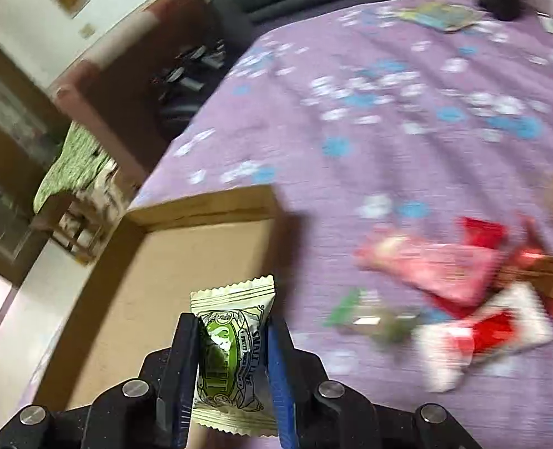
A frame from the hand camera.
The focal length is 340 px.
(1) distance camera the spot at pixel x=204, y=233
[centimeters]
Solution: ~33.7 centimeters
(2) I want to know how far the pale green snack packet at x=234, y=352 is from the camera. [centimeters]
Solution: ~10.4 centimeters
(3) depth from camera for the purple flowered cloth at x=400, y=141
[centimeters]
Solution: ~29.2 centimeters
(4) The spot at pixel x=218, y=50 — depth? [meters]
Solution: ~1.455 meters
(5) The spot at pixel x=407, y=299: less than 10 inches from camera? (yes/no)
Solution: yes
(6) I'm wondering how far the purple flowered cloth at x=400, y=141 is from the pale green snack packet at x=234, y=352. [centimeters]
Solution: ~25.6 centimeters
